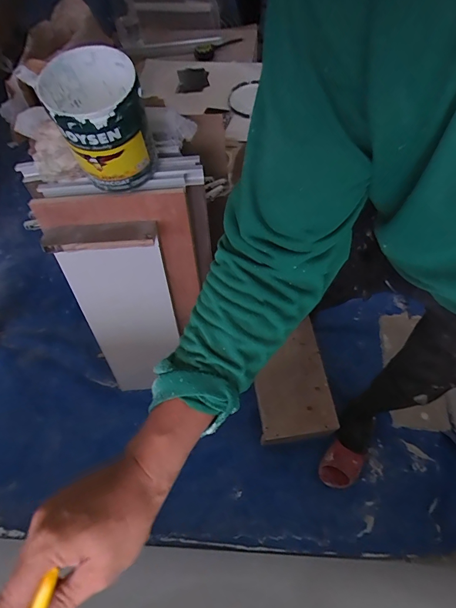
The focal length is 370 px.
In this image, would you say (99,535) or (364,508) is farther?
(364,508)

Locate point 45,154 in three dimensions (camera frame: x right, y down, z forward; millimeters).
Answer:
(-424, -348, 860)

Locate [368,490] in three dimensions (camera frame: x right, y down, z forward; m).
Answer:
(0.447, 0.593, 1.180)

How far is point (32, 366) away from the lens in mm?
1348

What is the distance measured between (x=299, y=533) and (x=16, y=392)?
1.06 meters

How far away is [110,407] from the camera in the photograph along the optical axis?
1.33m

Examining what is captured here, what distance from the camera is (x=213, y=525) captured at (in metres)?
1.14

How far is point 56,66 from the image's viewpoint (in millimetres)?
670

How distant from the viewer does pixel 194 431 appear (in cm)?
33.6

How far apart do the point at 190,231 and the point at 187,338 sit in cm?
60.2

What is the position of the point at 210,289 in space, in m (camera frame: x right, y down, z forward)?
(-0.017, -0.014, 0.360)

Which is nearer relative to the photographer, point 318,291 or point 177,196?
point 318,291

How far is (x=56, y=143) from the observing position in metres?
0.86

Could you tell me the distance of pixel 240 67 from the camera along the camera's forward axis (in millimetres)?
1306

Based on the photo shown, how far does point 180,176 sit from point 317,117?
25.06 inches

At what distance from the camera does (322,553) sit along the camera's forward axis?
107.8cm

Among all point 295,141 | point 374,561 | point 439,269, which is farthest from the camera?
point 374,561

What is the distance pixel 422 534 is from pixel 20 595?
119.3 cm

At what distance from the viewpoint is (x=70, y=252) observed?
32.60 inches

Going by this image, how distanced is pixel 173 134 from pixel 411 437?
1178 mm

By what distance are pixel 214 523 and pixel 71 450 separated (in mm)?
550

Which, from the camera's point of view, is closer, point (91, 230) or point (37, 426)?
point (91, 230)

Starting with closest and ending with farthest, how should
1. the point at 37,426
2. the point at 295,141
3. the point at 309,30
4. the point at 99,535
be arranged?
1. the point at 309,30
2. the point at 295,141
3. the point at 99,535
4. the point at 37,426
